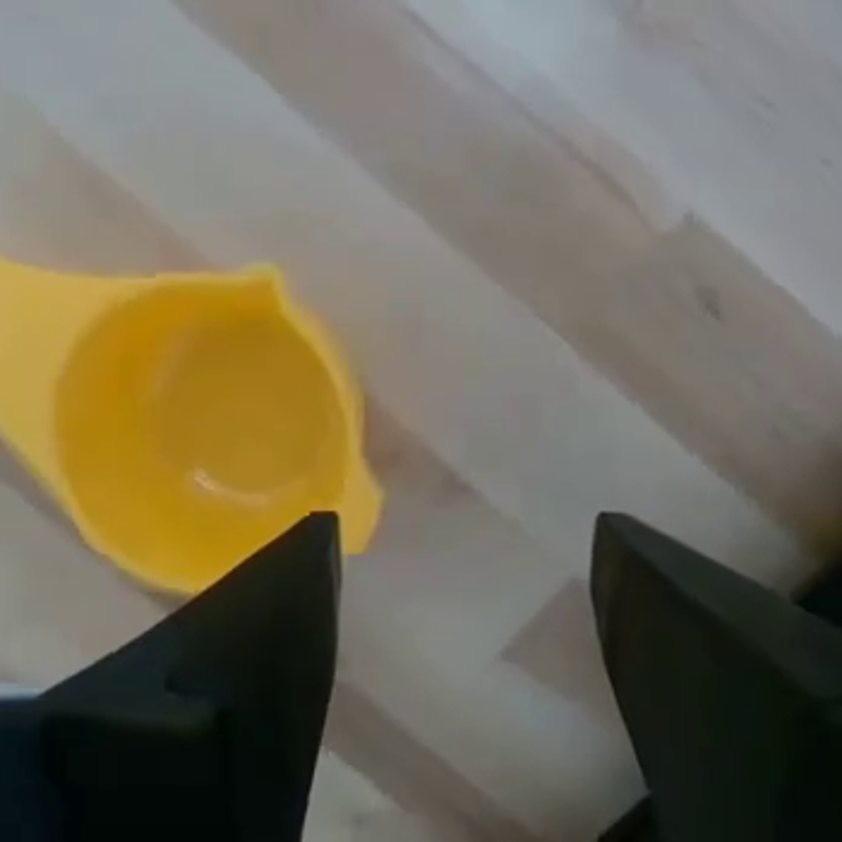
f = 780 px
Lateral offset, tool tip to the yellow cup at pixel [183, 428]? Tell me briefly.
2.7 inches to the left, approximately.

If the end effector travels 6 inches straight along where it's pointed, does it stop short of the yellow cup at pixel [183, 428]? (Y/N)
N

